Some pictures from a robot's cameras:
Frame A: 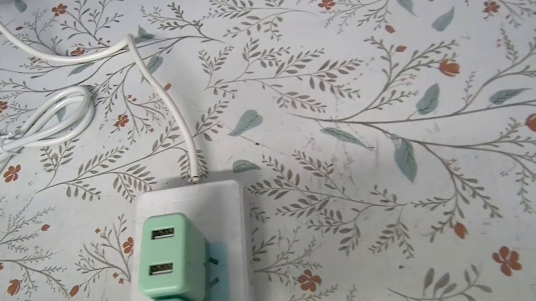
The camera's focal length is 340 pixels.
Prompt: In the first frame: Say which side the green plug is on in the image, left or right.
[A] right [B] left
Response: [B] left

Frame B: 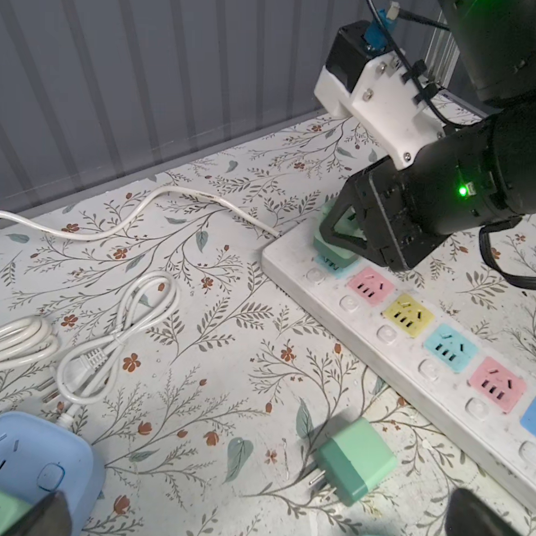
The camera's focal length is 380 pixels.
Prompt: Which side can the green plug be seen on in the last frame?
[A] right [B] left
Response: [A] right

